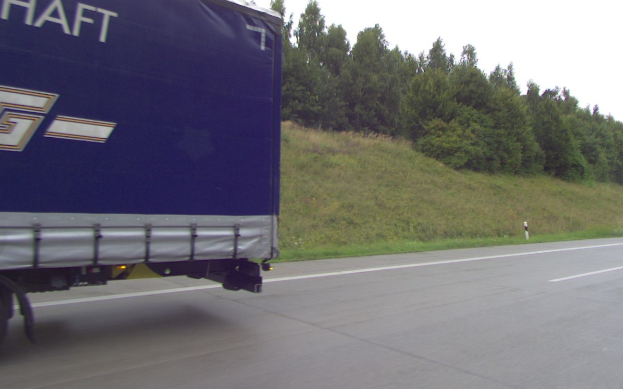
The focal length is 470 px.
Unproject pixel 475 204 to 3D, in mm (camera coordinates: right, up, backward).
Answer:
(11142, -625, -31515)

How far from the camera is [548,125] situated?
5221 centimetres

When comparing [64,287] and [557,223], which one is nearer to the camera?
[64,287]

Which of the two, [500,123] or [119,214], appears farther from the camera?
[500,123]

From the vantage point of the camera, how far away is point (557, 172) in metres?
53.2

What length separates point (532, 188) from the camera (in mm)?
41866

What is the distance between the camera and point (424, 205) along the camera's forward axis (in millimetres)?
27358

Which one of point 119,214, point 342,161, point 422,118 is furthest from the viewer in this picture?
point 422,118

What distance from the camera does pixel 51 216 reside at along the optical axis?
465 centimetres

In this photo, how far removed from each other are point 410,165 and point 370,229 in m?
14.7

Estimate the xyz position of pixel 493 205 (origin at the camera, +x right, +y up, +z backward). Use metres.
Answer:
(12.53, -0.75, -31.81)

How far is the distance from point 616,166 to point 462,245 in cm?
6122

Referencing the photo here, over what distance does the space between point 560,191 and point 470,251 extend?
33.3 m

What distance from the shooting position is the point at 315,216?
21422mm

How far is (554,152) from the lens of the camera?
5243 cm

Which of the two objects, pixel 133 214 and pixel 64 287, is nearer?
pixel 133 214

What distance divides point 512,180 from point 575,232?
12.9m

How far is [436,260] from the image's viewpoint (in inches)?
551

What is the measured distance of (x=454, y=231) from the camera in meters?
24.9

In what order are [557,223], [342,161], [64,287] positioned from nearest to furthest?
[64,287]
[342,161]
[557,223]

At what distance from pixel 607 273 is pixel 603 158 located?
60.4 m

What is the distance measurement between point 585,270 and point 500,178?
1216 inches

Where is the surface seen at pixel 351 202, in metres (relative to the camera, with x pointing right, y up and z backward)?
(2.11, -0.41, -24.28)
